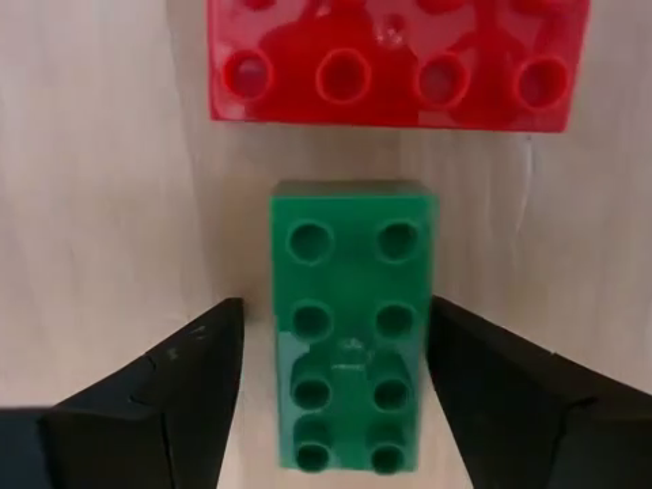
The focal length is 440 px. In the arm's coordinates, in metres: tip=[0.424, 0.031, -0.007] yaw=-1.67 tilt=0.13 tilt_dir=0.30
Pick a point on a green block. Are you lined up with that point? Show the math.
Green block: at (352, 326)
Going straight down, the gripper lands at: (332, 325)
Offset right in the image ≈ 0.003 m
Offset up in the image ≈ 0.008 m
Image right, in the arm's axes = (cos(yaw), sin(yaw)) = (cos(-1.67), sin(-1.67)) = (-0.099, -0.995)
Image up, in the arm's axes = (-sin(yaw), cos(yaw)) = (0.995, -0.099)
Move = offset right × image right + offset up × image up = 0.003 × (-0.099, -0.995) + 0.008 × (0.995, -0.099) = (0.008, -0.004) m
Goal = tip + move = (0.424, 0.031) + (0.008, -0.004) = (0.432, 0.027) m
Length of the move = √(0.008² + (-0.004)²) = 0.009 m
Lined up (within 0.02 m)? 0.009 < 0.02, so yes
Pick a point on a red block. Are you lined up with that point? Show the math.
Red block: at (400, 61)
Going straight down, the gripper lands at: (332, 325)
Offset right in the image ≈ 0.009 m
Offset up in the image ≈ 0.056 m
Image right, in the arm's axes = (cos(yaw), sin(yaw)) = (cos(-1.67), sin(-1.67)) = (-0.099, -0.995)
Image up, in the arm's axes = (-sin(yaw), cos(yaw)) = (0.995, -0.099)
Move = offset right × image right + offset up × image up = 0.009 × (-0.099, -0.995) + 0.056 × (0.995, -0.099) = (0.055, -0.014) m
Goal = tip + move = (0.424, 0.031) + (0.055, -0.014) = (0.479, 0.017) m
Length of the move = √(0.055² + (-0.014)²) = 0.057 m
Lined up (within 0.02 m)? 0.057 ≥ 0.02, so no
